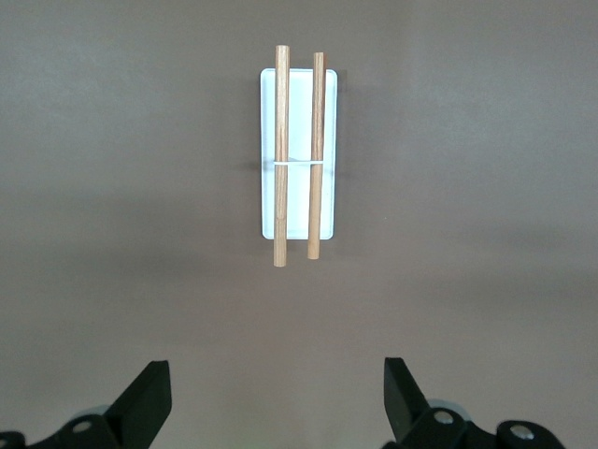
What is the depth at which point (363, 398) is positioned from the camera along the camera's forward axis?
0.607m

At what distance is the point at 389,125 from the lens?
1.694 ft

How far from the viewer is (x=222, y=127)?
51.4 cm

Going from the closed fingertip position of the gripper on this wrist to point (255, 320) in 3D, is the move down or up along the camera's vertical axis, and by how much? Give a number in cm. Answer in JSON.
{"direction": "down", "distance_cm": 8.4}

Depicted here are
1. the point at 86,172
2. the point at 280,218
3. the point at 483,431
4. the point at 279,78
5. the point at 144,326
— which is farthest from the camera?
the point at 144,326

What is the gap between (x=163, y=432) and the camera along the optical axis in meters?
0.616

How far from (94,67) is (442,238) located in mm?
557

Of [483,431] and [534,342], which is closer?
[483,431]

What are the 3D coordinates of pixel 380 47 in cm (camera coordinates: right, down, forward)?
(10.8, -24.9, 49.5)

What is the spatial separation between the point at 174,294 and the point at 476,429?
0.525 meters

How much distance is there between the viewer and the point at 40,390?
1.951 ft

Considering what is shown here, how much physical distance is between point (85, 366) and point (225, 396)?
23.4 cm

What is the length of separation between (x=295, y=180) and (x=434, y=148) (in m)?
0.211

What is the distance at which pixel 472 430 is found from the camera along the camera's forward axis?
0.102 metres

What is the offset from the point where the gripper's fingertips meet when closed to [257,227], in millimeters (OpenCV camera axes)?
(-56, -63, 380)

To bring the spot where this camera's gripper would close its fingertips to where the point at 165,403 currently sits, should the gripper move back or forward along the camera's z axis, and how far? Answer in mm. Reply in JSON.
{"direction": "back", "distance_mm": 20}

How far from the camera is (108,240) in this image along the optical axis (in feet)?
1.788

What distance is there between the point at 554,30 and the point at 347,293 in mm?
469

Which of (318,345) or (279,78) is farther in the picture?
(318,345)

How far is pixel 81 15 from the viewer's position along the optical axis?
482mm

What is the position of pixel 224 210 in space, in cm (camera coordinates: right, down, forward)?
(-11.4, -2.7, 53.8)

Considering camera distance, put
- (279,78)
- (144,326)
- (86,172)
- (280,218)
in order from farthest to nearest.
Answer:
(144,326), (86,172), (280,218), (279,78)

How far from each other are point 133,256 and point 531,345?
2.144ft

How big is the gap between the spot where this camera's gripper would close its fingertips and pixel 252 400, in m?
0.501

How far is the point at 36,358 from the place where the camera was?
1.910 feet

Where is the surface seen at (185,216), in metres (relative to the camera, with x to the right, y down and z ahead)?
(-0.173, -0.018, 0.539)

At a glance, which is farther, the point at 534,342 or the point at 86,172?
the point at 534,342
